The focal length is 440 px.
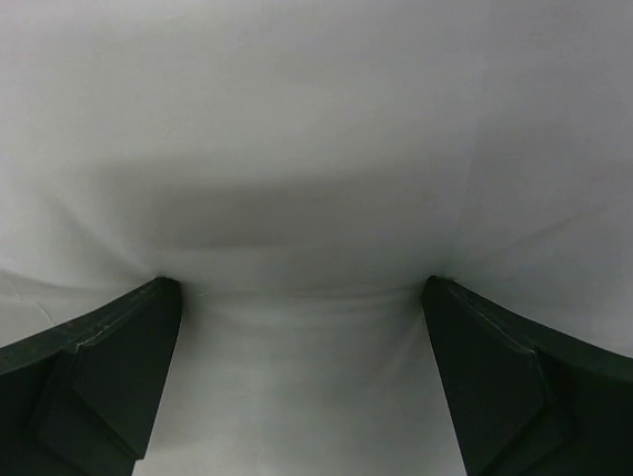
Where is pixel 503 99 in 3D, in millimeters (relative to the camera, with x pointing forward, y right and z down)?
(123, 53, -39)

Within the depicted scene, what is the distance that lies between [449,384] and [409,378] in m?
0.029

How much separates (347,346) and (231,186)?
0.067m

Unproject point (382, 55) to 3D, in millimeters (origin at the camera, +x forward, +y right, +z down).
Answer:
(119, 18, -50)

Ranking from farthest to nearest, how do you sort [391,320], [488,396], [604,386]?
[391,320] → [488,396] → [604,386]

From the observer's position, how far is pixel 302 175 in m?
0.129

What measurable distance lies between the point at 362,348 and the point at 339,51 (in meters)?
0.095

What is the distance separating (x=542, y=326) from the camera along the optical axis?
0.100 metres

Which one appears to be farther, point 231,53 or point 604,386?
point 231,53

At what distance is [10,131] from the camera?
0.124 metres

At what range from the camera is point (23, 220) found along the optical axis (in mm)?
134

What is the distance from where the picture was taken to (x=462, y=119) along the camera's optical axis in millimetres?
125

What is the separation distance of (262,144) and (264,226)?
0.082 feet

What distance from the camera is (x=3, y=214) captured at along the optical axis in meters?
0.133

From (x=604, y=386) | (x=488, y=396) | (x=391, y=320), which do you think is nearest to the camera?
(x=604, y=386)

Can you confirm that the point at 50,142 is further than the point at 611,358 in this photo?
Yes

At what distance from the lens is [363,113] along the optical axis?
0.124 meters

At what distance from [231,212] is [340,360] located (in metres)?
0.064

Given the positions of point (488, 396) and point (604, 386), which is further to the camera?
point (488, 396)

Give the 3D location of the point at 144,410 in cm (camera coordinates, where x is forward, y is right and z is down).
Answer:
(11.6, -4.6, 4.6)

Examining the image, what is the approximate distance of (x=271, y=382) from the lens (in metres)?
0.155

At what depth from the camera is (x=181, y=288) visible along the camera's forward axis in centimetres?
14.3

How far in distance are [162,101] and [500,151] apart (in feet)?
0.323
